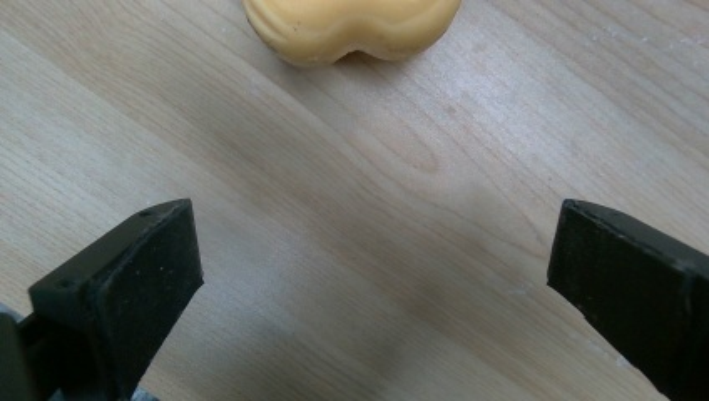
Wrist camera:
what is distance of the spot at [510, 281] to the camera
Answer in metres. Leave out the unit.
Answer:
0.117
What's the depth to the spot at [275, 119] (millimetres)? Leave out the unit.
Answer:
111
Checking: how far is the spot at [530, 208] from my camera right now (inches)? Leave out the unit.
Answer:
4.5
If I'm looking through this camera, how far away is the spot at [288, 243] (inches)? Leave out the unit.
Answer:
4.6
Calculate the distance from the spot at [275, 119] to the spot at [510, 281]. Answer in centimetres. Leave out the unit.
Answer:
9.1
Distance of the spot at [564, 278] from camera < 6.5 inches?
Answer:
Yes
